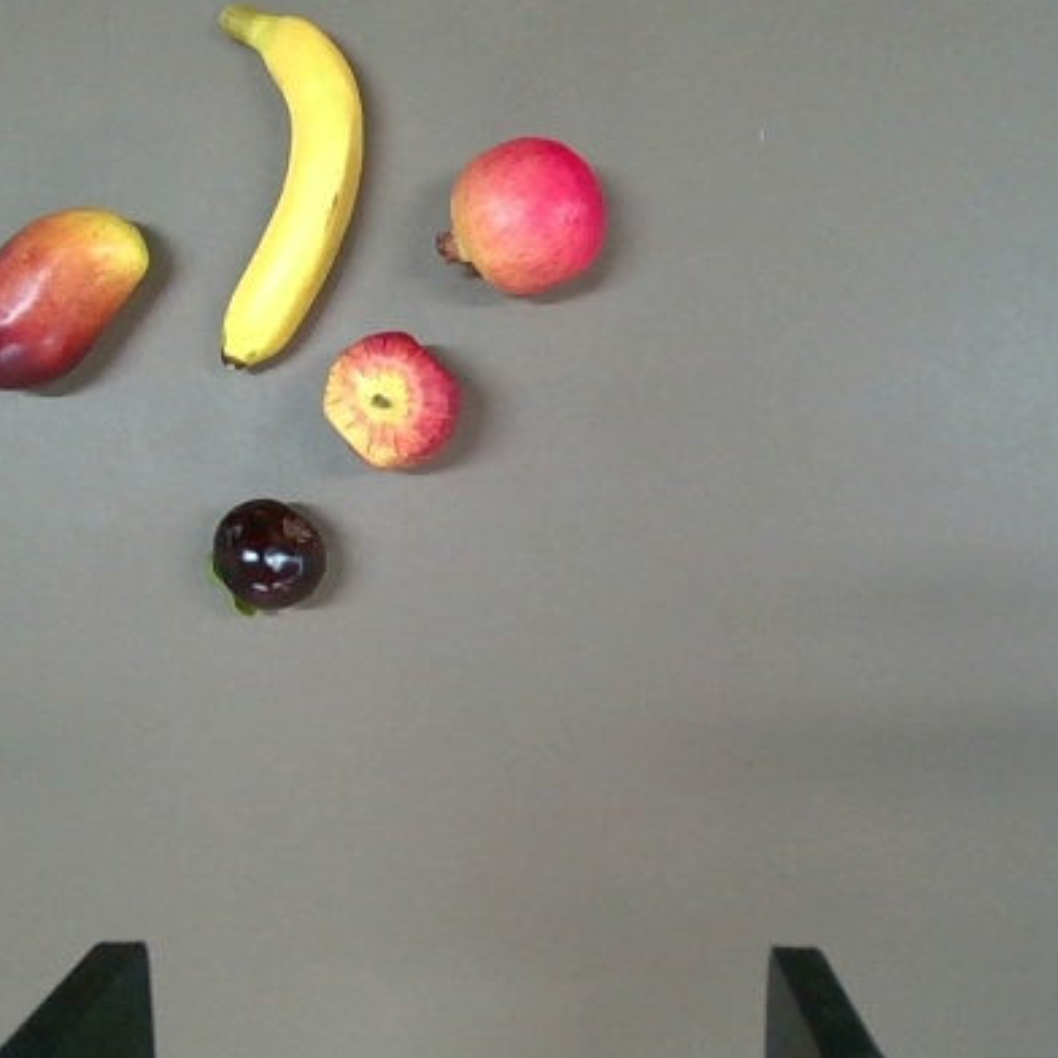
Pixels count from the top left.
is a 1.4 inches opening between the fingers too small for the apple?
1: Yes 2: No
1

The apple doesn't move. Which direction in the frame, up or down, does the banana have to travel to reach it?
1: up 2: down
2

